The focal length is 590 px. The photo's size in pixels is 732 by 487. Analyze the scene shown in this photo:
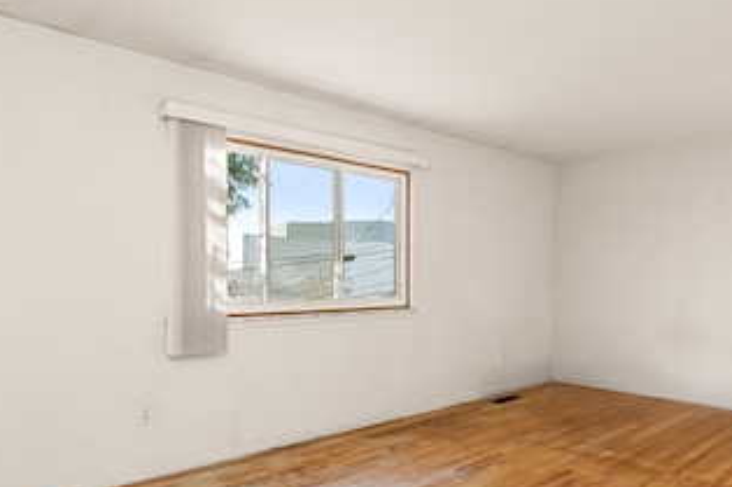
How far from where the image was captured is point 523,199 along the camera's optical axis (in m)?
6.37

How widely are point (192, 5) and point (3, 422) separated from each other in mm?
2303

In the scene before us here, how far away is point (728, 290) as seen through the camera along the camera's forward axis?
5.49m

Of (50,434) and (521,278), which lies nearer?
(50,434)

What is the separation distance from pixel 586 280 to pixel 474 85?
326 centimetres

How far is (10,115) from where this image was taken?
3.06 m

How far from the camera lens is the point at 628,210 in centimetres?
620

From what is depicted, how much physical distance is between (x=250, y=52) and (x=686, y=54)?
257 cm

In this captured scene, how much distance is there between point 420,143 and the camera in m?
5.26

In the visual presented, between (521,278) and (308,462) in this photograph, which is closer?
(308,462)

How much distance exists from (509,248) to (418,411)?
2054mm

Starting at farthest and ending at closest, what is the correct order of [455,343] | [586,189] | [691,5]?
[586,189] > [455,343] > [691,5]

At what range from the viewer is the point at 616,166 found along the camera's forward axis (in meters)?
6.33

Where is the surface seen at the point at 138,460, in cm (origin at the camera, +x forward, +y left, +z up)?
(336, 135, -129)

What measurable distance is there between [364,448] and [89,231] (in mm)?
2293

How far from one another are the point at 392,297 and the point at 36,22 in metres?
3.20

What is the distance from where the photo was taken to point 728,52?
359 cm

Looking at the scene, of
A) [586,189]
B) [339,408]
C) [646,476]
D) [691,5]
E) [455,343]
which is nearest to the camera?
[691,5]

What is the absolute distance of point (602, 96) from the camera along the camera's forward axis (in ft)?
14.5

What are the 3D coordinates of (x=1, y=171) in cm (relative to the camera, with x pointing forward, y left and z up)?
(300, 186, 35)

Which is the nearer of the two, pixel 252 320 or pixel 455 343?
pixel 252 320

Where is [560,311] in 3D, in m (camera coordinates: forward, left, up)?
(6.70, -2.21, -0.80)

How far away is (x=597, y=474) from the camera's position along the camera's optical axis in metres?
3.55
